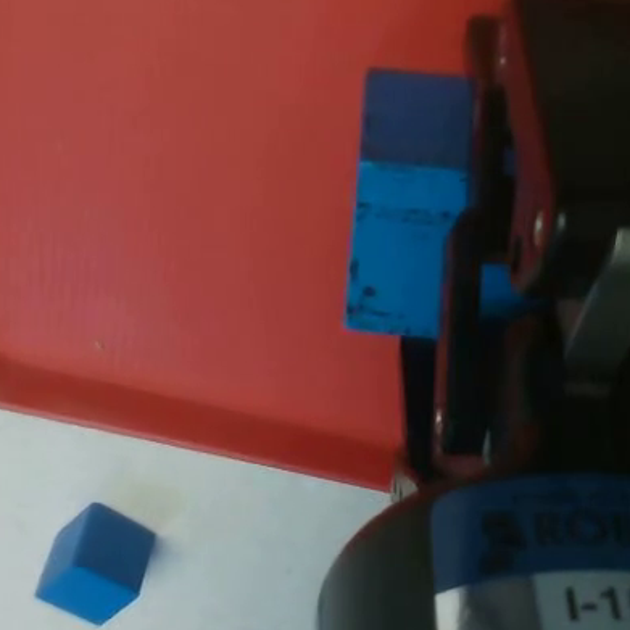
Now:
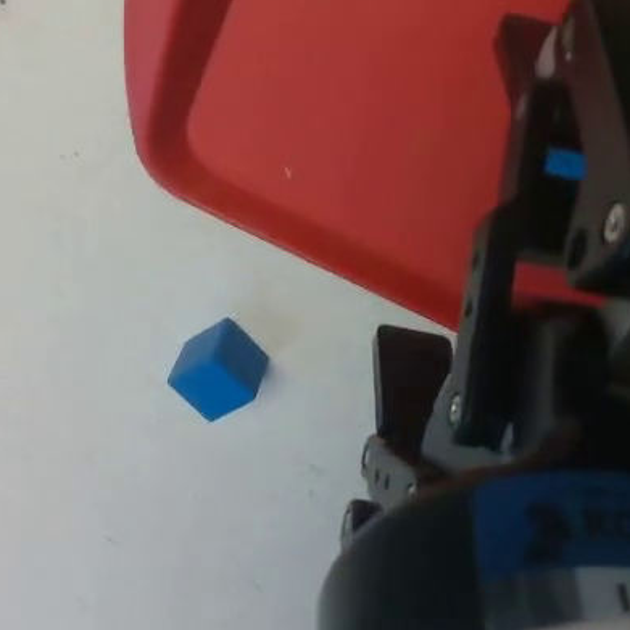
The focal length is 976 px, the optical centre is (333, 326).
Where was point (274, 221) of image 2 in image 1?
[101, 397]
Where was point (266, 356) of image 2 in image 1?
[151, 533]
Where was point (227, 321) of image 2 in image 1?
[95, 506]
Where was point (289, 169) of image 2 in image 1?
[100, 335]
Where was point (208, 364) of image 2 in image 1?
[71, 573]
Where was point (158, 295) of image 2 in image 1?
[7, 491]
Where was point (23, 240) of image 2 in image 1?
out of view
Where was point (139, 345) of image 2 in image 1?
[7, 545]
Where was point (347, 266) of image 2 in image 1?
[202, 431]
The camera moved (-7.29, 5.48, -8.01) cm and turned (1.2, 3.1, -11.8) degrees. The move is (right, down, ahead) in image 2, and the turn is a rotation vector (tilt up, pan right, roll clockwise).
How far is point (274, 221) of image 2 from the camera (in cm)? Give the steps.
In image 1: (101, 397)
Lens distortion: small
Without the rotation = (101, 397) rotated by (-1.2, -3.1, 11.8) degrees = (33, 363)
Shift in x = 33 - 274 = -241 px
Pixels from centre = 33 - 333 = -300 px
Depth = (focal length * move right - pixels from centre * move ahead) / shift = (976 * (-7.29) - (-300) * (-8.01)) / (-241) = (-7115.04 - 2403) / (-241) = -9518.04 / (-241) = 39.5 cm
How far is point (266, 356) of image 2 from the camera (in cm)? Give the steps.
In image 1: (151, 533)
Lens distortion: small
Without the rotation = (151, 533) rotated by (-1.2, -3.1, 11.8) degrees = (54, 509)
Shift in x = 54 - 266 = -212 px
Pixels from centre = 54 - 333 = -279 px
Depth = (focal length * move right - pixels from centre * move ahead) / shift = (976 * (-7.29) - (-279) * (-8.01)) / (-212) = (-7115.04 - 2234.79) / (-212) = -9349.83 / (-212) = 44.1 cm
